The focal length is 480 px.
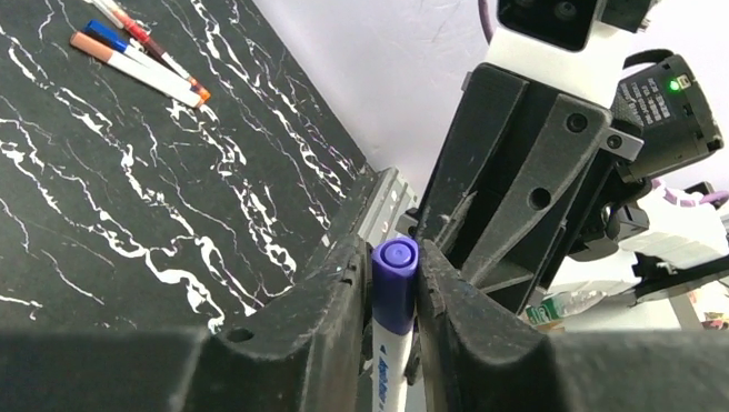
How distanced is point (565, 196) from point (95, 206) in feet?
1.114

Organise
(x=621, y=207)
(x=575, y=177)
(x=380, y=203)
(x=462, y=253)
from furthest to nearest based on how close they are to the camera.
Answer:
(x=380, y=203) → (x=621, y=207) → (x=462, y=253) → (x=575, y=177)

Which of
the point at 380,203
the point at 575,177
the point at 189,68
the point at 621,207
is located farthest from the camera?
the point at 380,203

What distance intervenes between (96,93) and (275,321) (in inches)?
15.94

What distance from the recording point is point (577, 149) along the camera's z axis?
7.00 inches

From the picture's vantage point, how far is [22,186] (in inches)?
13.42

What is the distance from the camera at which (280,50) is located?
2.165 feet

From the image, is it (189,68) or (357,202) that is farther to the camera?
(357,202)

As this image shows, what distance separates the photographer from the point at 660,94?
23.7 cm

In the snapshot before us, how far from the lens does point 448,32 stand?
2.085 ft

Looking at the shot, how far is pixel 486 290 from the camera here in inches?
7.34

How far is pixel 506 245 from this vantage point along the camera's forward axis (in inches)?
6.86

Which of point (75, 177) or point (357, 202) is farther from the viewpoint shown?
point (357, 202)

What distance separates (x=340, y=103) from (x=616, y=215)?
0.491m

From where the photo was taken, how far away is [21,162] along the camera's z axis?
13.58 inches

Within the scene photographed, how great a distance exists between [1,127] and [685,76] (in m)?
0.429

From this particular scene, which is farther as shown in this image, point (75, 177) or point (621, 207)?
point (75, 177)

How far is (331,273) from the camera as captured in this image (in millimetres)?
108

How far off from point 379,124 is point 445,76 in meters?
0.130

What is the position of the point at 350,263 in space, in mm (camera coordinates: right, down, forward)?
(-3, 14, 115)

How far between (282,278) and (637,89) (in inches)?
14.71

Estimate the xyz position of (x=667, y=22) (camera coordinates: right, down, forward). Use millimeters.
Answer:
(370, -224, 550)

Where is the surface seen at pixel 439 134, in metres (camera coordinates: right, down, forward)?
(0.115, -0.109, 0.725)
